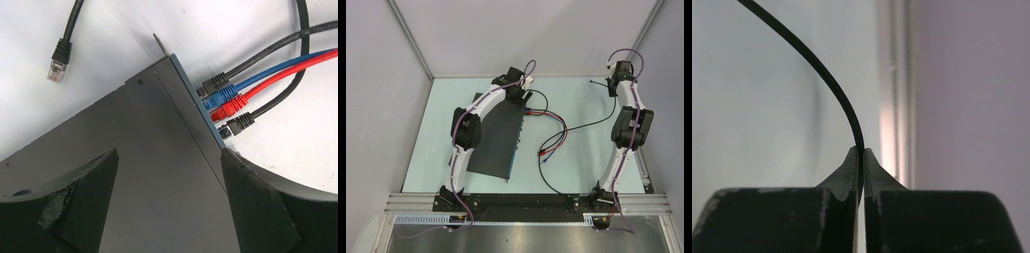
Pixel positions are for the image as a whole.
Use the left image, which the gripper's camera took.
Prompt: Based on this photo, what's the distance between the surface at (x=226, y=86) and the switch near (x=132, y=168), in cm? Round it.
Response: ~12 centimetres.

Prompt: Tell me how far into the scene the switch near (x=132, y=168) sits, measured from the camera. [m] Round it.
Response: ~0.19 metres.

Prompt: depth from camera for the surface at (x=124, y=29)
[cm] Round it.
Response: ~20 centimetres.

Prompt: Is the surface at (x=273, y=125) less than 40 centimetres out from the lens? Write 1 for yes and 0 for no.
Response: 1

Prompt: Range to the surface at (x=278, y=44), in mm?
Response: ~183 millimetres.

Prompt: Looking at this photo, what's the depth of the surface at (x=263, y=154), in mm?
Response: ~224 millimetres.

